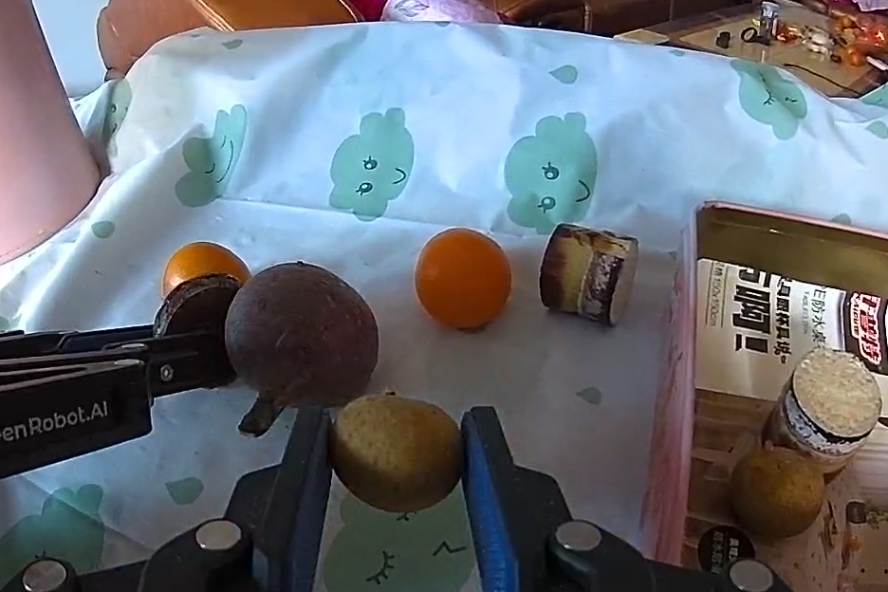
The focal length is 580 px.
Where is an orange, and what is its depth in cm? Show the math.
Position in the image: (460, 268)
Endpoints: (447, 325), (478, 233)
Size in pixels = √((478 - 447)² + (325 - 233)²) = 97 px
Real size ≈ 3.6 cm
Depth = focal length · real size / size in pixels = 580 · 3.6 / 97 = 21.5 cm
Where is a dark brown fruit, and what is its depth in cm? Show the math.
Position in the image: (302, 338)
Endpoints: (228, 356), (377, 330)
Size in pixels = √((377 - 228)² + (356 - 330)²) = 151 px
Real size ≈ 4.8 cm
Depth = focal length · real size / size in pixels = 580 · 4.8 / 151 = 18.4 cm
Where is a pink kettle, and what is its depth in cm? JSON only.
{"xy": [7, 171], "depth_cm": 29.2}
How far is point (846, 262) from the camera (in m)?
0.175
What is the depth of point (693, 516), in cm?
14.3
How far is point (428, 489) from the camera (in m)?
0.106
